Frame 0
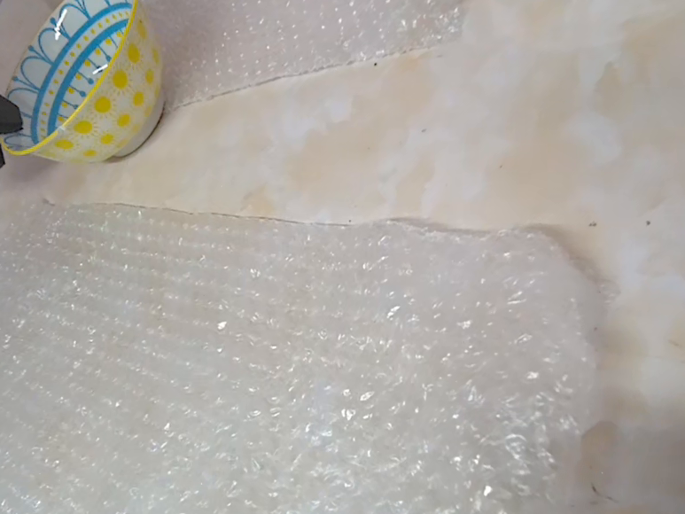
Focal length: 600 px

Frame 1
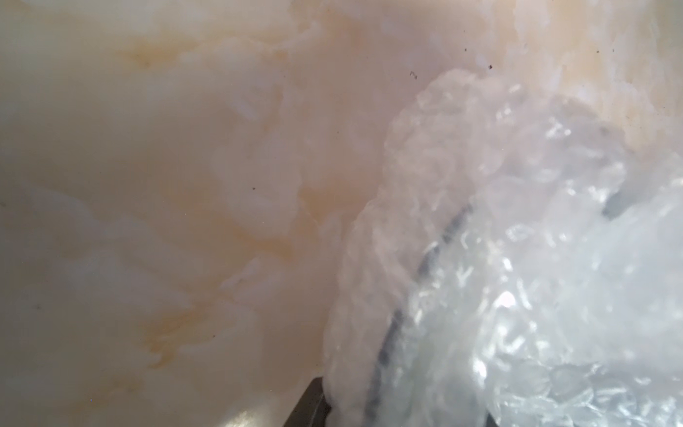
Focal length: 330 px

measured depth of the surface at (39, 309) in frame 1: 89 millimetres.
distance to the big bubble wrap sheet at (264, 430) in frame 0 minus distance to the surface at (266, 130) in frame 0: -104 millimetres.
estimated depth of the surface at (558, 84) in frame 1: 156 millimetres.
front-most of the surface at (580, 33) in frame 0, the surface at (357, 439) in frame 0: The surface at (357, 439) in frame 0.
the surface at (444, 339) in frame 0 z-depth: 217 millimetres.
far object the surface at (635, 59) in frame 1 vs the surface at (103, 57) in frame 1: The surface at (635, 59) in frame 1.
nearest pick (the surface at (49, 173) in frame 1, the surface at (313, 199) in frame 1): The surface at (49, 173) in frame 1.
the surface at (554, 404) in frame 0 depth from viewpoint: 184 millimetres.
